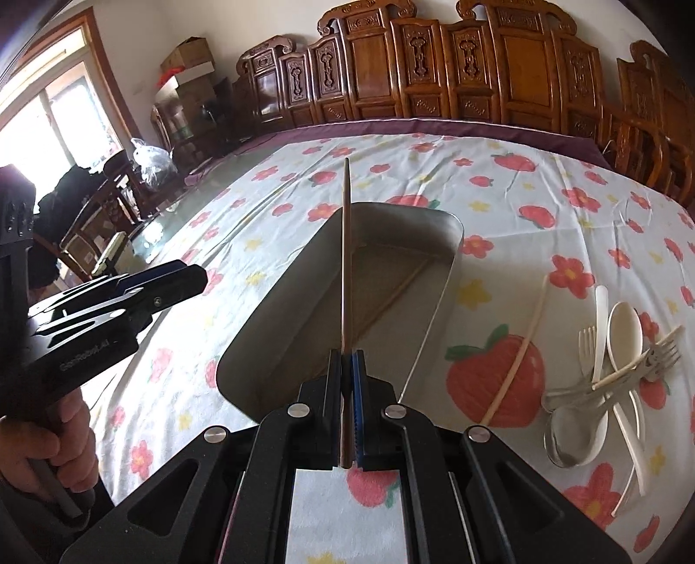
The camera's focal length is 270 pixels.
> Estimate the distance from the camera to the surface at 468,157. Tell me briefly.
Depth: 387 mm.
> Estimate the distance from the camera to the surface at 224,191. Tell me briefly.
Depth: 556 mm.
> Estimate the distance from the camera to the surface at 429,373. Tell me briefly.
Depth: 183 mm.
> Estimate the distance from the camera to the surface at 324,102. Tell me briefly.
Depth: 1151 mm.
> Estimate the distance from the camera to the surface at 356,109. Tell me briefly.
Depth: 1101 mm.
> Estimate the distance from the camera to the surface at 380,141. Tell me briefly.
Depth: 514 mm.
> how far between the surface at 356,109 and the surface at 380,141
Answer in a sentence.
It comes to 821 mm.
